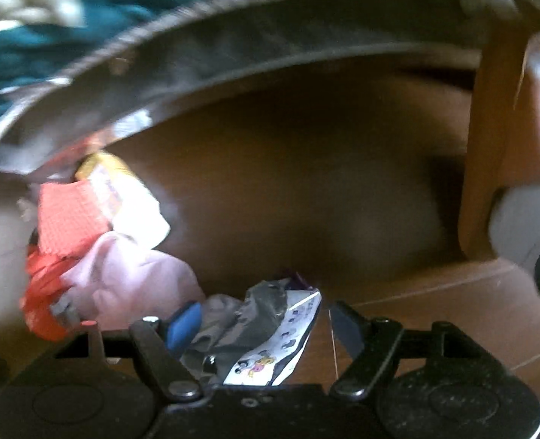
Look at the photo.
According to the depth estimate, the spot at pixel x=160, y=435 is 3.8 centimetres from the camera.
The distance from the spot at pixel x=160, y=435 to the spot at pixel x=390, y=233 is 27.1 centimetres.
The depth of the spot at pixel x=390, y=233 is 26.7 centimetres.
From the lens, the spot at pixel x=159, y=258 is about 25.7 centimetres away.
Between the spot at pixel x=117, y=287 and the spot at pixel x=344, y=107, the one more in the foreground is the spot at pixel x=117, y=287.
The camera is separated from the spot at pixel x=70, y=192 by 24.8 centimetres.
